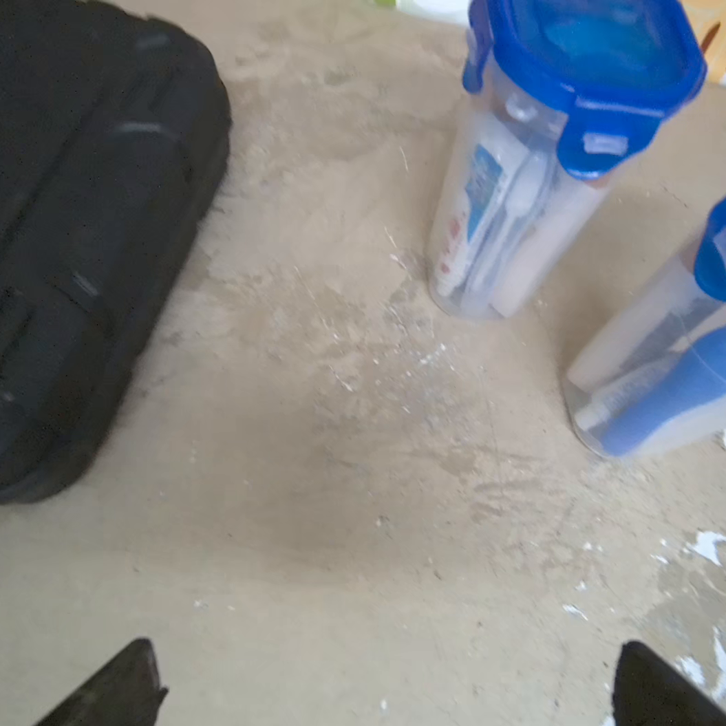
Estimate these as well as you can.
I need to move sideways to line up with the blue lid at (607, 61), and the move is 7.6 centimetres right.
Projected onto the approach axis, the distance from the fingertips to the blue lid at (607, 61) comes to 13.1 centimetres.
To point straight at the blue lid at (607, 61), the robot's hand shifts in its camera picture up.
